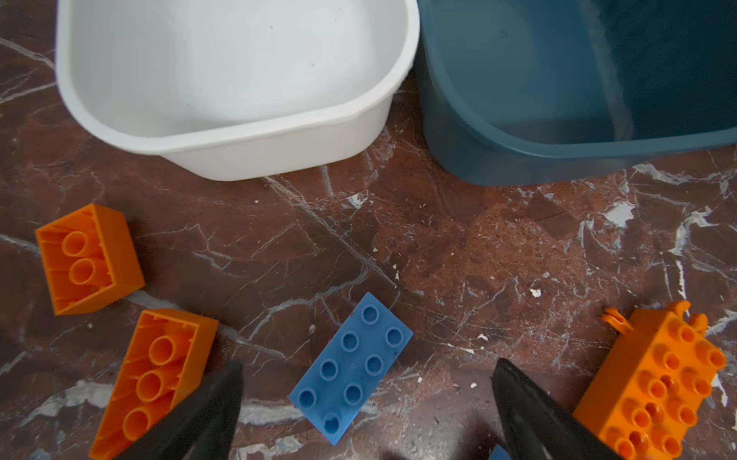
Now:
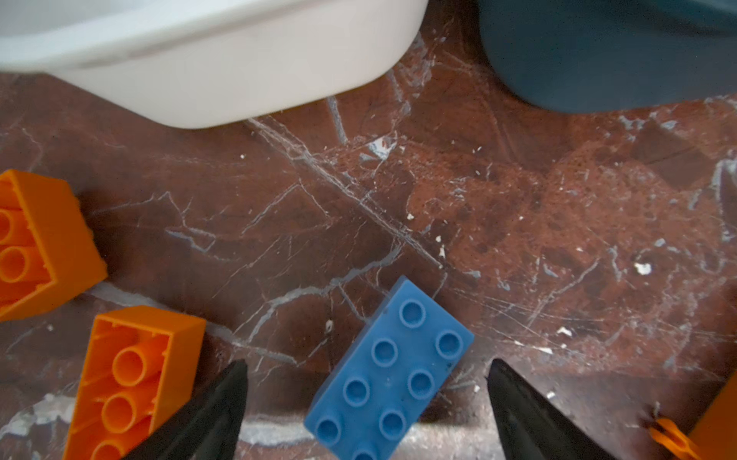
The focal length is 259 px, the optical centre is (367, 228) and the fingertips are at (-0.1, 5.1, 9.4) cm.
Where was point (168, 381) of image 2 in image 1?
[189, 364]
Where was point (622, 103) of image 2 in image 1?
[518, 181]
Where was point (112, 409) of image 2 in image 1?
[144, 384]
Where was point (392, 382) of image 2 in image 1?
[355, 366]
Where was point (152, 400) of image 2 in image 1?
[177, 376]
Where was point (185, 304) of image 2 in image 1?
[202, 309]
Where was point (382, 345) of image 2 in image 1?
[348, 336]
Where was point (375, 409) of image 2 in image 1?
[342, 384]
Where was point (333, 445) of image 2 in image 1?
[310, 409]
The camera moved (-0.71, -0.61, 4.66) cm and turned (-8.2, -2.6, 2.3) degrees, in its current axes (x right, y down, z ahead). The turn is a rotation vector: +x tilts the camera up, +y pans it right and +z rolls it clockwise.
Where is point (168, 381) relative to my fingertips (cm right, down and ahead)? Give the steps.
In image 1: (189, 364)
Lens distortion: small
Without the rotation = (189, 364) rotated by (8.2, 2.6, -2.3) degrees = (220, 323)
Parallax in y = 323 - 381 = -58 px
Pixels from centre = 323 - 228 = 95 px
Depth = (focal length * move down - pixels from centre * move ahead) / parallax = (259 * (-0.61) - 95 * 4.66) / (-58) = (-157.99 - 442.7) / (-58) = -600.69 / (-58) = 10.4 cm
Right of the camera: about -8.0 cm
Down from the camera: about 5.8 cm
From the fingertips = (right, down, depth) - fingertips = (-8.0, 5.8, 10.4) - (-0.1, 5.1, 9.4) = (-7.9, 0.7, 1.0) cm
Between the fingers? no
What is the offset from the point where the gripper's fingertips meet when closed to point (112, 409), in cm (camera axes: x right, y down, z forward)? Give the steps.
In image 1: (144, 384)
Lens distortion: small
Without the rotation = (144, 384) rotated by (8.2, 2.6, -2.3) degrees = (183, 340)
Parallax in x = 183 - 112 = 71 px
Pixels from centre = 183 - 367 = -184 px
Depth = (focal length * move right - pixels from centre * move ahead) / parallax = (259 * (-0.71) - (-184) * 4.66) / 71 = (-183.89 - (-857.44)) / 71 = 673.55 / 71 = 9.5 cm
Right of the camera: about -9.4 cm
Down from the camera: about 6.2 cm
From the fingertips = (right, down, depth) - fingertips = (-9.4, 6.2, 9.5) - (-0.1, 5.1, 9.4) = (-9.3, 1.1, 0.1) cm
Between the fingers? no
